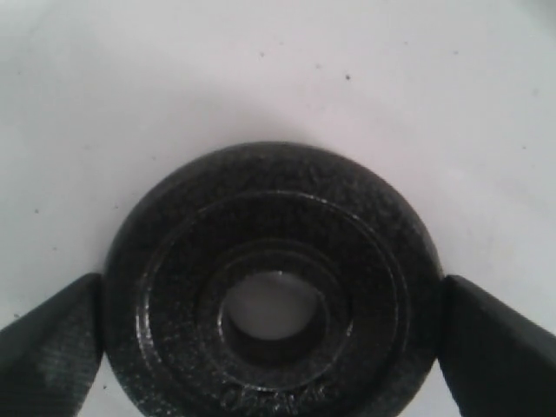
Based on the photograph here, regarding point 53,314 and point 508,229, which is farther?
point 508,229

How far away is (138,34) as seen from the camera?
0.112 metres

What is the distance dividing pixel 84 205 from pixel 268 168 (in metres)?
0.055

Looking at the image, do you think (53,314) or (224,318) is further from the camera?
(224,318)

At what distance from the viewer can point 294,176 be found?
10.5 centimetres

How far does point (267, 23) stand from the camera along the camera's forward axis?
11.1 centimetres

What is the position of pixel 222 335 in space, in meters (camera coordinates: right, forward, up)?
(-0.014, 0.114, -0.039)

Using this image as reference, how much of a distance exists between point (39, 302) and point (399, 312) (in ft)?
0.335

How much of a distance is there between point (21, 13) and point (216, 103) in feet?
0.178

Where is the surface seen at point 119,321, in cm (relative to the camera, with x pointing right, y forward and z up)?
(-4.1, 11.3, -3.4)

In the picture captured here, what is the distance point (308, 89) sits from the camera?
4.49 inches

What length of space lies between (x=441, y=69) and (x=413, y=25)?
0.013 m

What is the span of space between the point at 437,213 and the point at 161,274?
77 millimetres

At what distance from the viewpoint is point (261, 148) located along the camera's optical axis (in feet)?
0.345

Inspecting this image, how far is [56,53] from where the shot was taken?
0.113m

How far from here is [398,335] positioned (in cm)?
11.4

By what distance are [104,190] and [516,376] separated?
0.107m

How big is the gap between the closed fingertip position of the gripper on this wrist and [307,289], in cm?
1.1

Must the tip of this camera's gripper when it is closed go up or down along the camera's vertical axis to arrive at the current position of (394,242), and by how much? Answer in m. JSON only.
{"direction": "up", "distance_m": 0.019}

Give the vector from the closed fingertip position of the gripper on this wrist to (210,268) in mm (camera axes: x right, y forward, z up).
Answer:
(-17, -9, 12)

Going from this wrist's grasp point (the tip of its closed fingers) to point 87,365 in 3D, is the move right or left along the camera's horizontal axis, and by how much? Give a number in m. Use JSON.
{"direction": "left", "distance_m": 0.046}

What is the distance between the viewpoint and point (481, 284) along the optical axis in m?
0.125

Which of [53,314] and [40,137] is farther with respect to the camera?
[40,137]

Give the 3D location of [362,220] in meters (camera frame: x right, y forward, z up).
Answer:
(0.021, 0.107, -0.007)

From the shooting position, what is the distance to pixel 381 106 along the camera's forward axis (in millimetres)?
115
